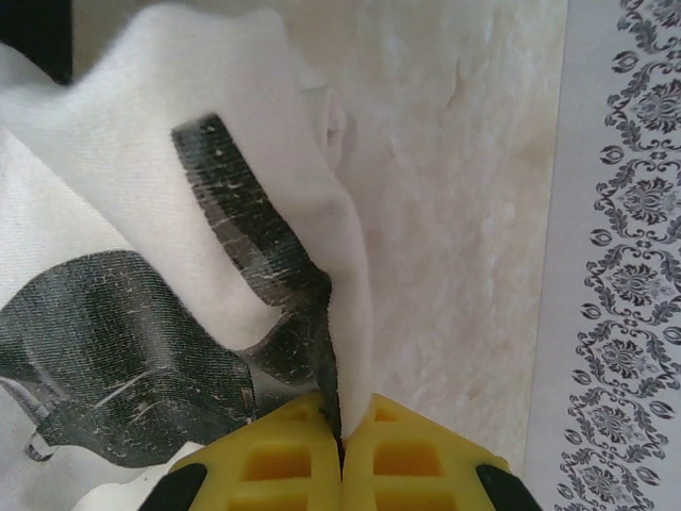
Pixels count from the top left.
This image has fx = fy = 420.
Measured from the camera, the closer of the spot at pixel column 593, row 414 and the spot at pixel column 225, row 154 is the spot at pixel column 225, row 154.
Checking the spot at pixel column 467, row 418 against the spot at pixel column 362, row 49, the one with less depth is the spot at pixel column 362, row 49.
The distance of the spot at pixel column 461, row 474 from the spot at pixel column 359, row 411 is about 2.3 centimeters.
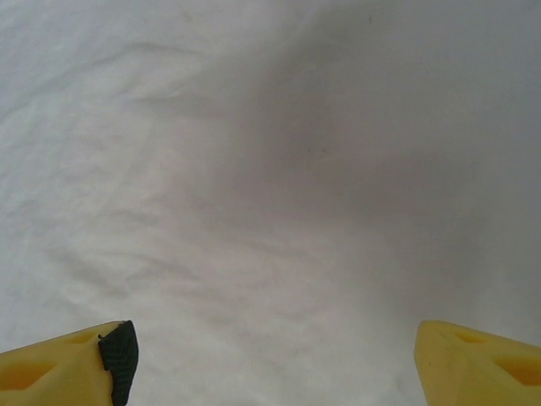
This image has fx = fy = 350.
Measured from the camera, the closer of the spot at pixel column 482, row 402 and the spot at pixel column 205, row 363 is the spot at pixel column 482, row 402.
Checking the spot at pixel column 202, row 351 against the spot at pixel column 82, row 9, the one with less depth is the spot at pixel column 202, row 351.
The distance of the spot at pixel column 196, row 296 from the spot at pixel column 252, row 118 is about 8.9 centimeters.
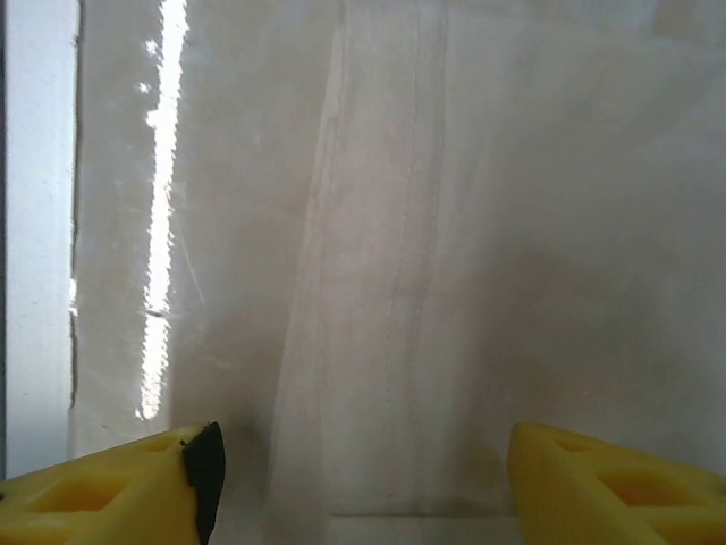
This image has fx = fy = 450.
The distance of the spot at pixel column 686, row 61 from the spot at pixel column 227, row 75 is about 9.4 centimeters.
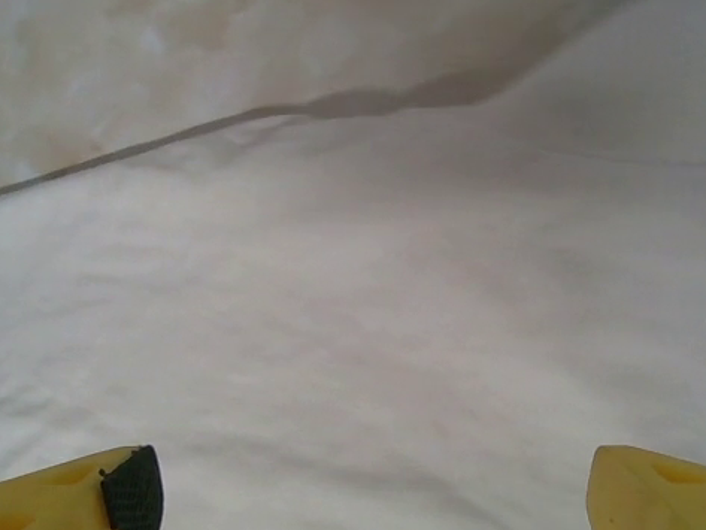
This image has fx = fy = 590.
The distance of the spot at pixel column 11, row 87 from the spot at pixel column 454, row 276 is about 23.1 centimeters.
